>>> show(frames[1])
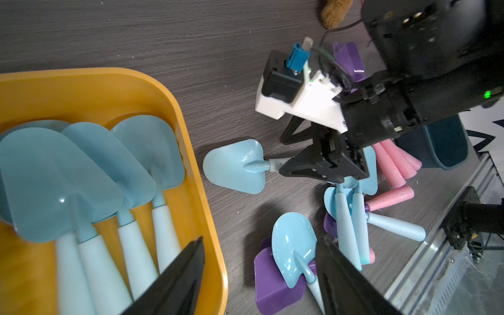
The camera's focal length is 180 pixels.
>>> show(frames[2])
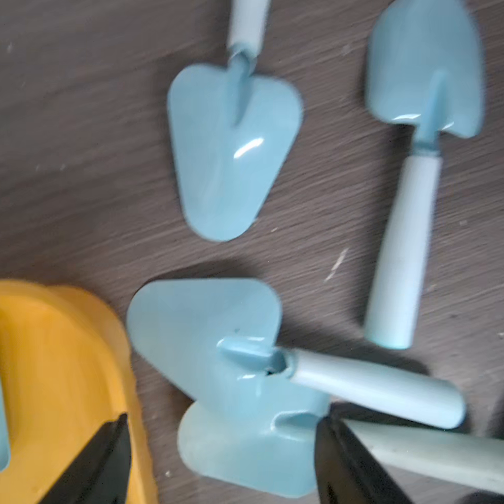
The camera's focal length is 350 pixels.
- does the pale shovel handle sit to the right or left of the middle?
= right
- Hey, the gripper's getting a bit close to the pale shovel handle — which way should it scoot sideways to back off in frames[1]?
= right
